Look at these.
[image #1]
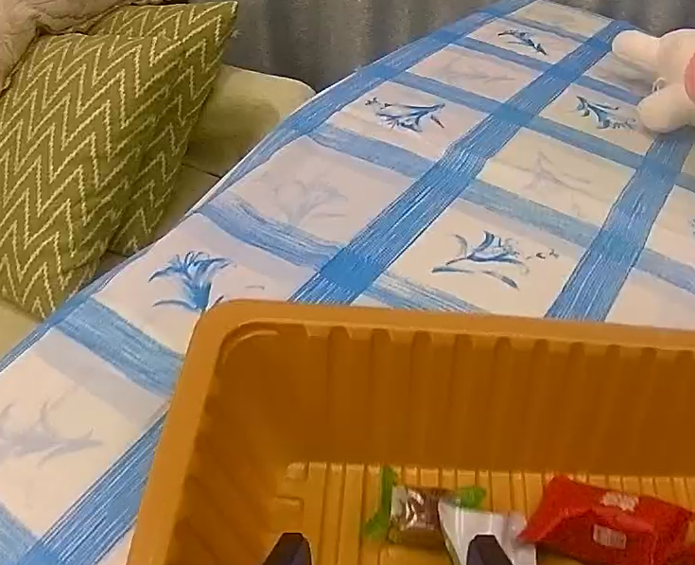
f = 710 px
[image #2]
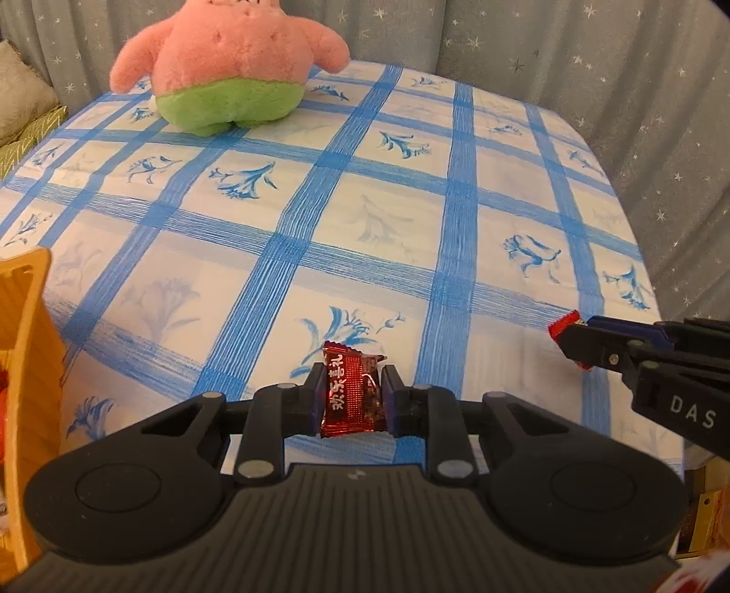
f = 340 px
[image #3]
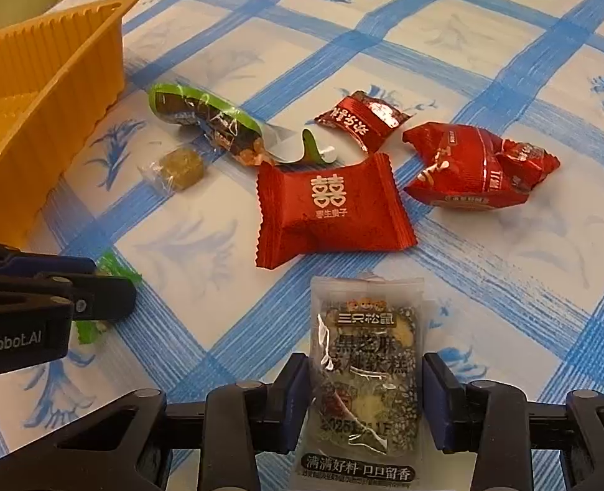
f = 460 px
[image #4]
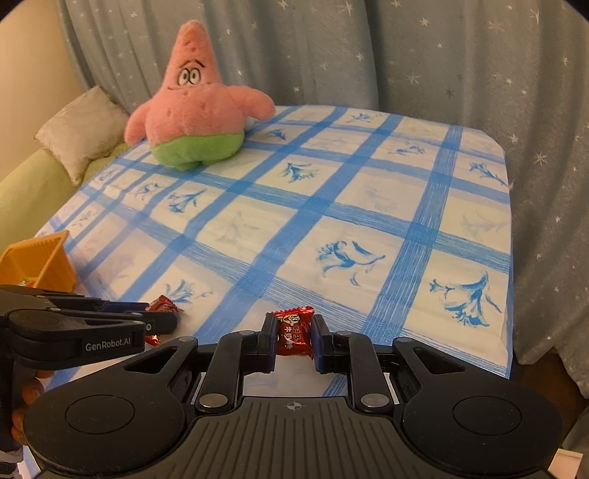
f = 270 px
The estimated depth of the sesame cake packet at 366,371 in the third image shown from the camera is 0.136m.
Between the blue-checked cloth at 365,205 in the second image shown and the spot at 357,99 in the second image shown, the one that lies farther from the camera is the spot at 357,99 in the second image shown.
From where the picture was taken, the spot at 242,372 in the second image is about 0.181m away.
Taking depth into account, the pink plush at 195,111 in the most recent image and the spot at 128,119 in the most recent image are 1.098m apart.
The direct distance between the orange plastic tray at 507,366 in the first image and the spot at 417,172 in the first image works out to 0.223m.
